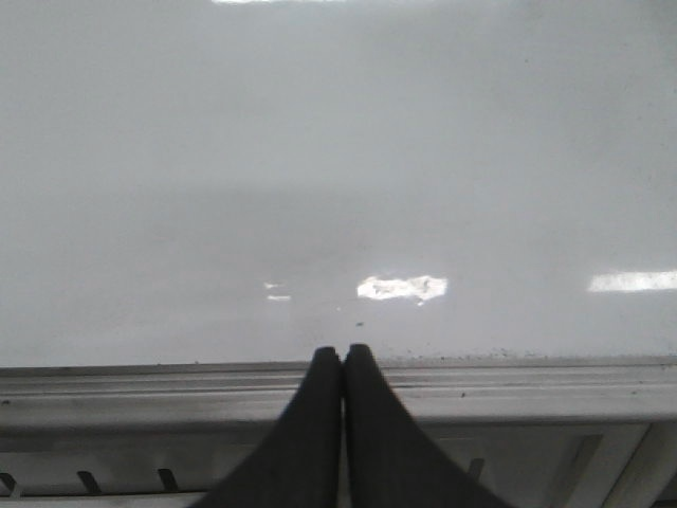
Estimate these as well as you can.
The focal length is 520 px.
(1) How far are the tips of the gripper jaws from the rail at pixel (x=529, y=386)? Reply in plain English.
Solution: Measured at the fingertips, my distance to the rail at pixel (x=529, y=386) is 7.8 centimeters.
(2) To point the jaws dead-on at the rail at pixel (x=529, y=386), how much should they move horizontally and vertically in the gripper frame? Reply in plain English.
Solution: To center the rail at pixel (x=529, y=386) on the tool axis, the gripper moves 6.0 centimeters right and 3.1 centimeters down.
